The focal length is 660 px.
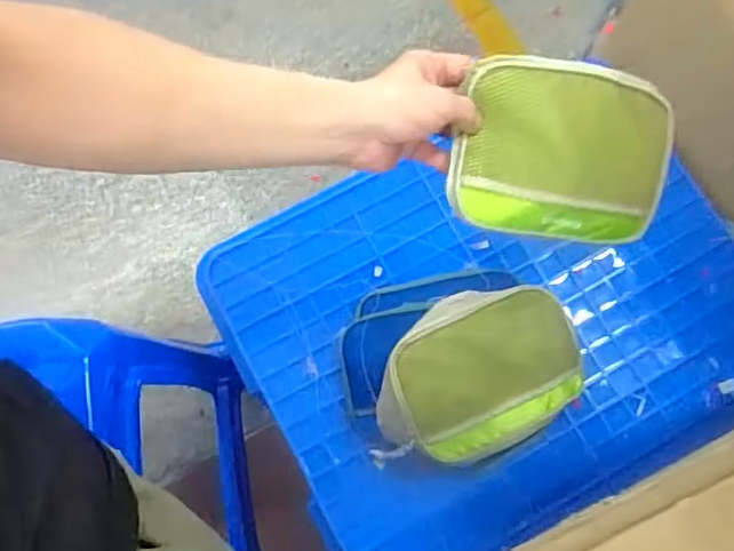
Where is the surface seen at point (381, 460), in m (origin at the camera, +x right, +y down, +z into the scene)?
(0.015, 0.194, 0.693)

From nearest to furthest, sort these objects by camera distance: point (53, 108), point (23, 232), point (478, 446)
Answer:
point (53, 108), point (478, 446), point (23, 232)

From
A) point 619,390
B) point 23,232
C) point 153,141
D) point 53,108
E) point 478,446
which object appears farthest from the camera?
point 23,232

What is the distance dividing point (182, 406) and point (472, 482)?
53.8 centimetres

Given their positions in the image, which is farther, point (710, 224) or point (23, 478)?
point (710, 224)

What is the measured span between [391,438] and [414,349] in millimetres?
99

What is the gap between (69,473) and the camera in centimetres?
38.8

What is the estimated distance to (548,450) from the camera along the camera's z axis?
0.701m

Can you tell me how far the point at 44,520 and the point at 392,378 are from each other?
36.3cm

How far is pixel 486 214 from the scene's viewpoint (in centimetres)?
52.5

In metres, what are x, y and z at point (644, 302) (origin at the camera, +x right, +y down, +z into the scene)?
(0.314, 0.030, 0.747)

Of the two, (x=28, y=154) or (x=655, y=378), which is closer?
(x=28, y=154)

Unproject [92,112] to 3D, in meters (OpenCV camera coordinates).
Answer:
(-0.145, -0.086, 0.347)

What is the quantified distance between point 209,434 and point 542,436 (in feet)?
1.817

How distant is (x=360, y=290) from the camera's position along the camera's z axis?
0.743 meters

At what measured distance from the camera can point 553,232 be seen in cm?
54.0

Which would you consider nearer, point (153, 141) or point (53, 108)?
point (53, 108)

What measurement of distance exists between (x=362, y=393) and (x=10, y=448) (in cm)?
39.9

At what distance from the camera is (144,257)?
1086 mm

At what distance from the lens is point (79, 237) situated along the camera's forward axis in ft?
3.610

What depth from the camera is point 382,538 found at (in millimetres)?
677

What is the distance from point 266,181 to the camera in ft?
3.765

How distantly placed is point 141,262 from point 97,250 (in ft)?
0.259
